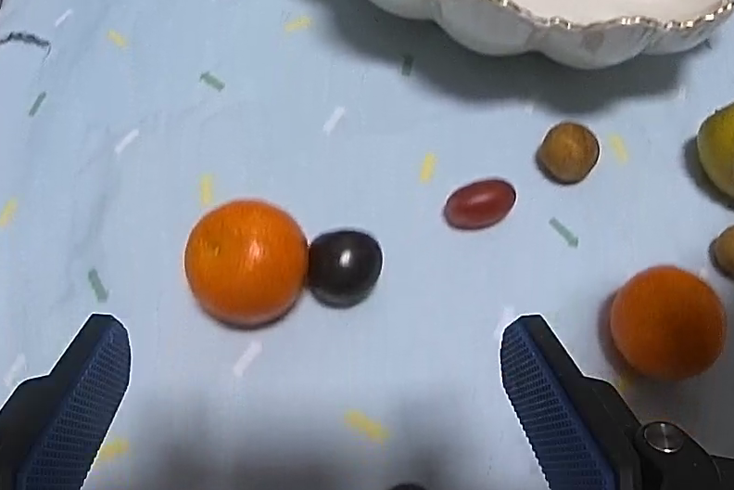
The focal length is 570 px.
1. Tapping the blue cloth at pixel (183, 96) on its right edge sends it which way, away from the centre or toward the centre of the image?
away from the centre
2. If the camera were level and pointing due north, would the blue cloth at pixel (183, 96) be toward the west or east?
west
